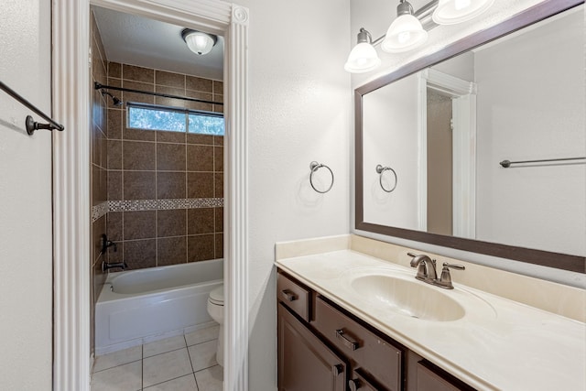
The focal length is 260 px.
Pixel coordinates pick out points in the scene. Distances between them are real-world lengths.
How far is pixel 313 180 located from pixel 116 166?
7.20 feet

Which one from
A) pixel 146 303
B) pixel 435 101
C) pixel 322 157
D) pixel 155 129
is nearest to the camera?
pixel 435 101

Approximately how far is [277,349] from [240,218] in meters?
0.76

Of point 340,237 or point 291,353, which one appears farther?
point 340,237

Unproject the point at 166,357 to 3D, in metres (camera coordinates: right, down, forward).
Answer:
(-0.94, 1.21, 1.95)

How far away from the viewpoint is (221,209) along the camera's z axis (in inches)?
126

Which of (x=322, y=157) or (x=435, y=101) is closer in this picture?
(x=435, y=101)

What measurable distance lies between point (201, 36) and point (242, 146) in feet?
4.29

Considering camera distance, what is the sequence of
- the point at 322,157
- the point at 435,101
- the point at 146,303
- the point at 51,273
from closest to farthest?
the point at 51,273
the point at 435,101
the point at 322,157
the point at 146,303

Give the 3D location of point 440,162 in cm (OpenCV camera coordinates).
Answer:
(70, -16, 124)

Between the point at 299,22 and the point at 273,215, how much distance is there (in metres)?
1.11

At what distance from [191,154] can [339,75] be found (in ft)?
6.60

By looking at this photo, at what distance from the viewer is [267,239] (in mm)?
1430

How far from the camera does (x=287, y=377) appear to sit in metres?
1.33

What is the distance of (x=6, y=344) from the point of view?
0.58 meters

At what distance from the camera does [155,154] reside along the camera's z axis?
2.81m

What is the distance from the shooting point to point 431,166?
1291mm

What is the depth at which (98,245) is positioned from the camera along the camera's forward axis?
2107mm

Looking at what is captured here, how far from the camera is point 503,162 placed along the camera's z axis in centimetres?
99

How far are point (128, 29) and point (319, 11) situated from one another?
1554 millimetres

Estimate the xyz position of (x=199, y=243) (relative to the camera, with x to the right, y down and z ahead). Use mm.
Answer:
(-1098, 557, 3061)

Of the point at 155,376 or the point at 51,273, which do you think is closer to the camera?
the point at 51,273

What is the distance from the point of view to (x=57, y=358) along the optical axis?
101 cm
